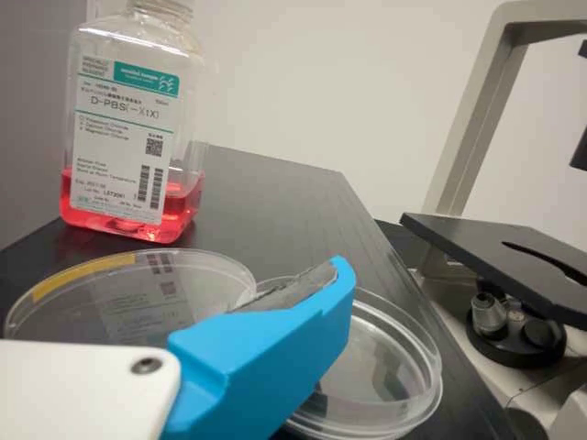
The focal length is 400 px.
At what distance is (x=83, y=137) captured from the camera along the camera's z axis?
21.6 centimetres

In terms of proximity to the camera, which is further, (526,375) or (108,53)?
(526,375)

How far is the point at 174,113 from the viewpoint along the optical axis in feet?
0.701

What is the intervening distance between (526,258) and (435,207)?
0.420ft

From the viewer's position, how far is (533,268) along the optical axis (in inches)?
12.39

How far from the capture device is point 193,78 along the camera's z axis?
21.9 cm

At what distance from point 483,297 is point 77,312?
11.67 inches

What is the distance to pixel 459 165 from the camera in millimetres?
436

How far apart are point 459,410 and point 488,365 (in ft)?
0.671

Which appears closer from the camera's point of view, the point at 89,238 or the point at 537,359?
the point at 89,238

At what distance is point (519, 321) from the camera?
0.347 metres

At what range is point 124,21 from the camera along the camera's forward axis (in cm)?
21.2

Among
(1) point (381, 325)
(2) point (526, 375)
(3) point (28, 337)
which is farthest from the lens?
(2) point (526, 375)

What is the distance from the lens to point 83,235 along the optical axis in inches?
9.00

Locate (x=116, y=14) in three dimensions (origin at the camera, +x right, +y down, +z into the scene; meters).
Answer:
(-0.095, -0.110, 0.216)

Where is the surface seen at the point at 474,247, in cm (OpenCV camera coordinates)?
(14.9, 2.3, 33.2)

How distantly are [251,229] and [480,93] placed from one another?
27.8 centimetres

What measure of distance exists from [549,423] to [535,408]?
0.014 metres

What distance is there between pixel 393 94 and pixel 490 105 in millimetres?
484

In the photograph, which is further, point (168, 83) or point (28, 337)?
point (168, 83)

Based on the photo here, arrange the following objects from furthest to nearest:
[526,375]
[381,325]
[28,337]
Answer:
[526,375] → [381,325] → [28,337]

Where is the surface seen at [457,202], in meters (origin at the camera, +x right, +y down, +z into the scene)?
(0.184, -0.019, 0.453)

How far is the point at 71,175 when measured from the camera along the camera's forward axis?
0.223 meters
